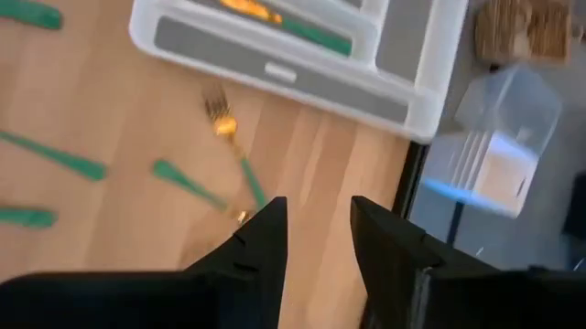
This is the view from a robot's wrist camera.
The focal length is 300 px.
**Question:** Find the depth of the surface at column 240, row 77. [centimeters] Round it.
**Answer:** 34 cm.

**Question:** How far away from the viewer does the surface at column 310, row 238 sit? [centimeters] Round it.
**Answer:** 41 cm.

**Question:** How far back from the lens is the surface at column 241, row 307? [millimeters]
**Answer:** 47 mm.

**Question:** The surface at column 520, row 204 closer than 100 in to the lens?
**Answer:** Yes.

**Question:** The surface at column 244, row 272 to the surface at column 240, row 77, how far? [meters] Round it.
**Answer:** 0.31 m.

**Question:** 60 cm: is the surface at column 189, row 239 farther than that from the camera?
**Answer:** No.

